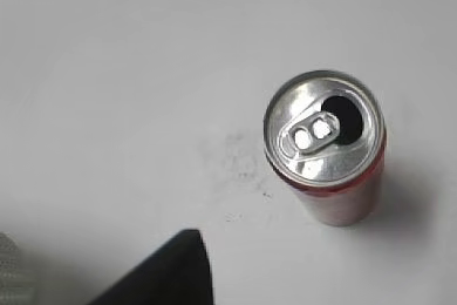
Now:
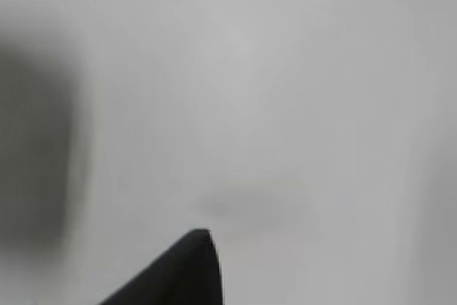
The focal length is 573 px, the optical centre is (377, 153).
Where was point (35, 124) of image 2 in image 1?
out of view
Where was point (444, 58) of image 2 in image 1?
[452, 294]
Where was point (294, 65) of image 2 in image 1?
[319, 290]
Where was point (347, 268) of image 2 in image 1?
out of view
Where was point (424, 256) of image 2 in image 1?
out of view
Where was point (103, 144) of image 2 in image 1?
out of view
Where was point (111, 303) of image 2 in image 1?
on the gripper
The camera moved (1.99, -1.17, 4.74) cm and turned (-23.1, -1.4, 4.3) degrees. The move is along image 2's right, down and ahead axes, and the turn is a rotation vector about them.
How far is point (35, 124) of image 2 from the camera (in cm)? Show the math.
Same point in image 1: out of view, so can't triangulate
Depth by eye ≈ 33.7 cm
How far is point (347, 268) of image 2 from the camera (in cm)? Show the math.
Same point in image 1: out of view, so can't triangulate
Depth by eye ≈ 34.5 cm
